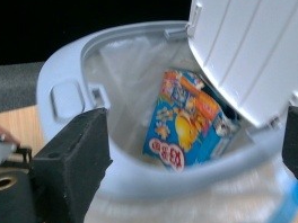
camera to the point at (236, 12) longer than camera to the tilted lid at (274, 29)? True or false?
True.
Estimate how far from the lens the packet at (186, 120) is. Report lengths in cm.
About 31.9 cm.
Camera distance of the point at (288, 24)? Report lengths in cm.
About 16.1 cm.
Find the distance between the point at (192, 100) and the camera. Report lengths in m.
About 0.304 m.
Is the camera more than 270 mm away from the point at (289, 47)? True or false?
False.
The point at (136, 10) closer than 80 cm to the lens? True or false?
False.
